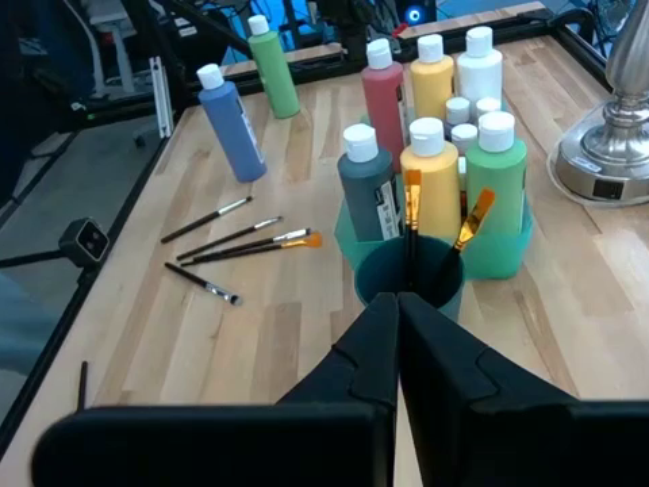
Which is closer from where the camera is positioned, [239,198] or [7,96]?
[239,198]

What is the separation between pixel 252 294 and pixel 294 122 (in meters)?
0.376

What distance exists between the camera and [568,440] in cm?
3.4

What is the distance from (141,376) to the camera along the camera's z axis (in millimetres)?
451

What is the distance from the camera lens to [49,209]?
100.42 inches

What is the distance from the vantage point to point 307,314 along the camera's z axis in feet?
1.490

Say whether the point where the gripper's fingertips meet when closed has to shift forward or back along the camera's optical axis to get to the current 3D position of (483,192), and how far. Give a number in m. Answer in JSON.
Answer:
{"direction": "forward", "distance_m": 0.232}

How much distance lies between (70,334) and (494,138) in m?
0.494

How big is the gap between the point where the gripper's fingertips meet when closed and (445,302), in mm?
226

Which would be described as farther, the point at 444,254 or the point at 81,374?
the point at 81,374

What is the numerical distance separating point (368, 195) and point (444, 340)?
0.308 metres

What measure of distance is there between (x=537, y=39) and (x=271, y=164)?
54.9cm

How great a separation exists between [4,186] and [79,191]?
0.524 m

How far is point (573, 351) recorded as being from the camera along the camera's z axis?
13.86 inches

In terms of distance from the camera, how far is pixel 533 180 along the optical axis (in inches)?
20.18

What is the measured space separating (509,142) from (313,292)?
24.9 centimetres

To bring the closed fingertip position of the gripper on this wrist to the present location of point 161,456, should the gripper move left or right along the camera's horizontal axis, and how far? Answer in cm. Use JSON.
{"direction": "left", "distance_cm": 3.3}

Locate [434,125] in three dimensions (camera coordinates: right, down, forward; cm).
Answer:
(8.9, -9.6, 34.7)

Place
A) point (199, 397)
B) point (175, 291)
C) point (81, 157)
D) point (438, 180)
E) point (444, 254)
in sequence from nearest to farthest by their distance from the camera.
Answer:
point (444, 254)
point (438, 180)
point (199, 397)
point (175, 291)
point (81, 157)

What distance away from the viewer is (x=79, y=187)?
2654 mm

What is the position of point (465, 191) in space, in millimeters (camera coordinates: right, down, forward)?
(130, -48, 394)

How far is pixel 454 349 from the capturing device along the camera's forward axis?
0.236ft

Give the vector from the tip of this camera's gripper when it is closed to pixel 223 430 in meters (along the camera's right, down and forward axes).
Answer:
(-0.028, -0.004, -0.074)

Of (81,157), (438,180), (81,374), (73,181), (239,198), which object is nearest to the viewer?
(438,180)

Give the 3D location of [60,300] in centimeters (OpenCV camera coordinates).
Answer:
(-111.3, 24.3, 194.9)

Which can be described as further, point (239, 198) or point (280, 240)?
point (239, 198)

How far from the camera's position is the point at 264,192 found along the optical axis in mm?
629
